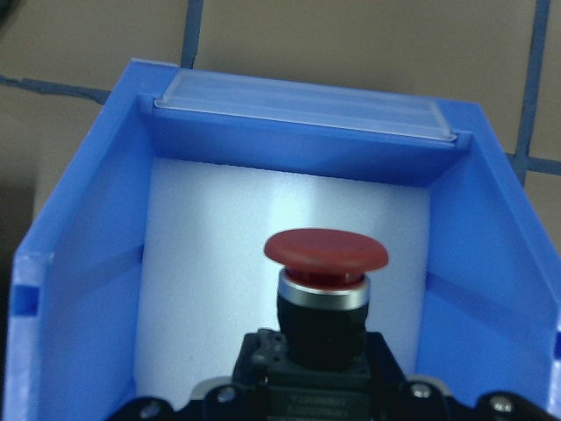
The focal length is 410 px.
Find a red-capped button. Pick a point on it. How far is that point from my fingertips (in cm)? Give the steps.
Where the fingertips would meet: at (312, 357), depth ≈ 16.0 cm
Red-capped button: at (318, 256), depth ≈ 13.1 cm
Forward = object depth − fingertip depth = 13.1 − 16.0 = -2.9 cm
Right of the fingertips ≈ 0.0 cm
Down from the fingertips ≈ -4.3 cm
Straight-line distance = √(forward² + right² + down²) = √((-2.9)² + 0.0² + (-4.3)²) = 5.2 cm
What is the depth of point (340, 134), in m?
0.214
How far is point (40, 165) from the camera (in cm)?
27.1
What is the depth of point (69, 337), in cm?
16.1
